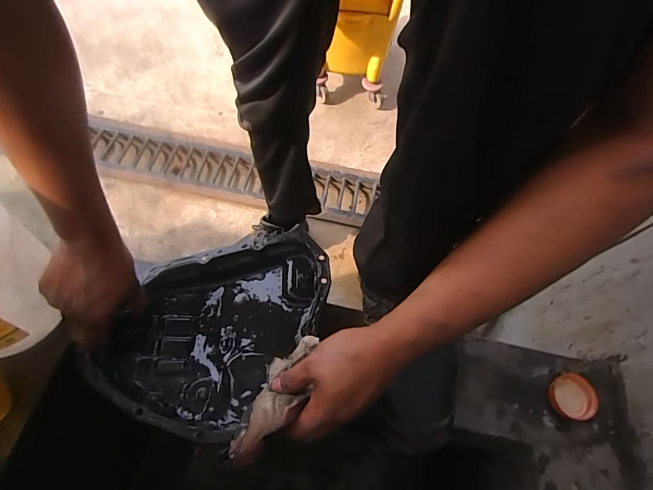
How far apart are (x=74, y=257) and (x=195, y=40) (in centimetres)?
147.2

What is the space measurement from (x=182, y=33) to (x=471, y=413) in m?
1.735

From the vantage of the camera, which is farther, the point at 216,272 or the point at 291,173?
the point at 291,173

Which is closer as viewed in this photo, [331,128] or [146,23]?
[331,128]

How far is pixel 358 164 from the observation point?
52.62 inches

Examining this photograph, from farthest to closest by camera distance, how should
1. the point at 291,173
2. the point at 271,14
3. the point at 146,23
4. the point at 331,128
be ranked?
the point at 146,23 > the point at 331,128 > the point at 291,173 > the point at 271,14

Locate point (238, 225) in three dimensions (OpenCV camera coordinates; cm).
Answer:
(-26.2, -5.7, 117.0)

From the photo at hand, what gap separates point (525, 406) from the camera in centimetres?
50.1

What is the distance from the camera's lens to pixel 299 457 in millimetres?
850

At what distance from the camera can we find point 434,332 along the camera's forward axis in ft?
1.028

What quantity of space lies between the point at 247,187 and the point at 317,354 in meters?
1.054

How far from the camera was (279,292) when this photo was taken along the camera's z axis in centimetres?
53.4

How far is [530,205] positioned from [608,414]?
0.397 metres

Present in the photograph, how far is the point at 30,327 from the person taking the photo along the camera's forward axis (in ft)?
1.473

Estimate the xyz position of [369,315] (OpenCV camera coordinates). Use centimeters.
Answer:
(5.2, 8.7, 47.9)

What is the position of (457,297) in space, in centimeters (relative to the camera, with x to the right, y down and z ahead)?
(10.1, 4.0, 30.1)

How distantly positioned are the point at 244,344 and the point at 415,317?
0.881ft

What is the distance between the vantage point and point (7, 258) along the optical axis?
389mm

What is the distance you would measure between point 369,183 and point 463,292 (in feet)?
3.370

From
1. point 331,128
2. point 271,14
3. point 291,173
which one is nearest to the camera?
point 271,14

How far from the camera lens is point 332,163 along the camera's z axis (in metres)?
1.329

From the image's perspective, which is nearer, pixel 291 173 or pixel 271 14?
pixel 271 14

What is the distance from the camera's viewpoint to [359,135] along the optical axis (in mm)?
1399
